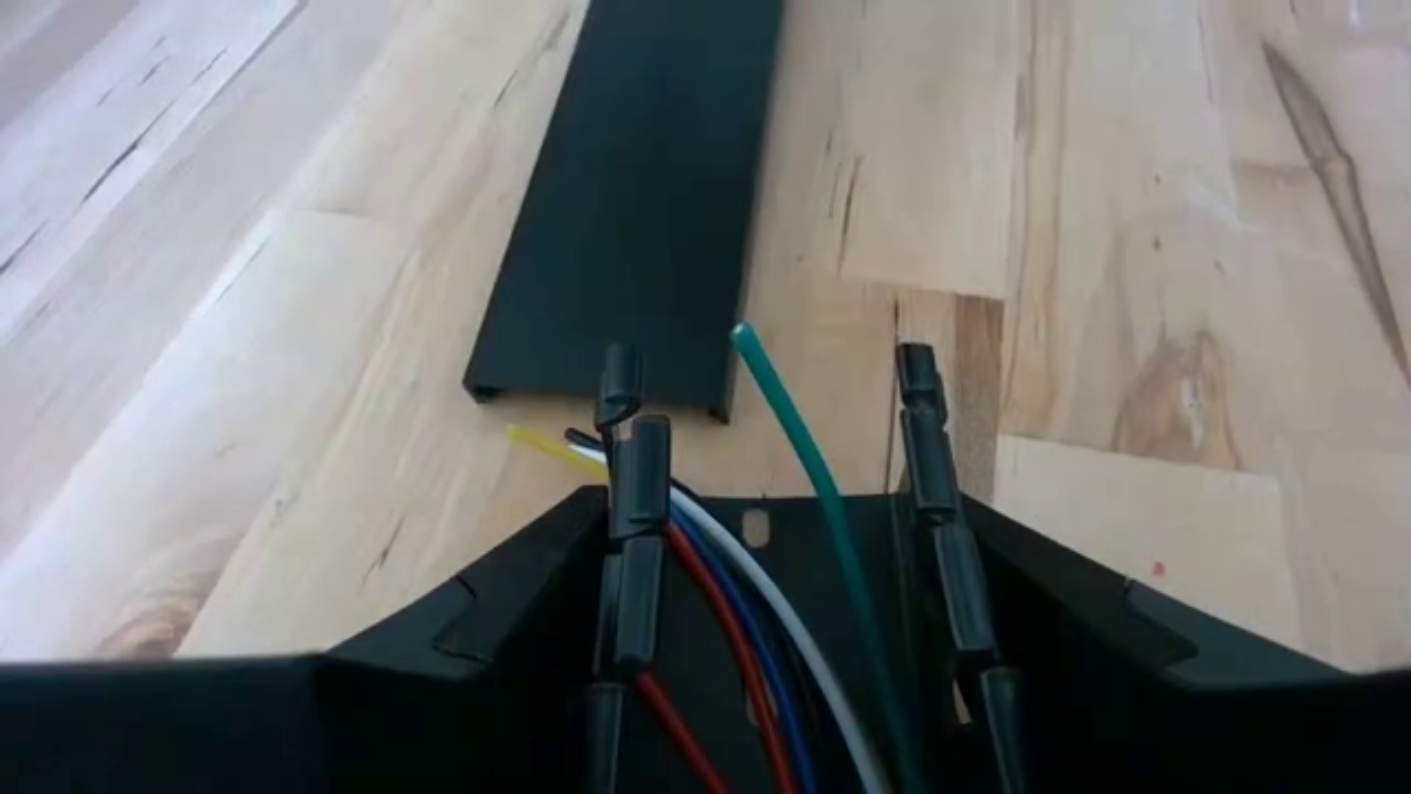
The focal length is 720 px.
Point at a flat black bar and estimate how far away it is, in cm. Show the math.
Pixel: (640, 199)
Edge pixels: (529, 188), (752, 217)
Size in pixels = sqrt((752 - 529)^2 + (217 - 188)^2) = 225 px
True size: about 5.1 cm
Distance = focal length * true size / size in pixels = 720 * 5.1 / 225 = 16.3 cm
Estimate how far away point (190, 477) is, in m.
0.136
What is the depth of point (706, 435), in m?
0.128
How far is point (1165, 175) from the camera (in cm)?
15.2
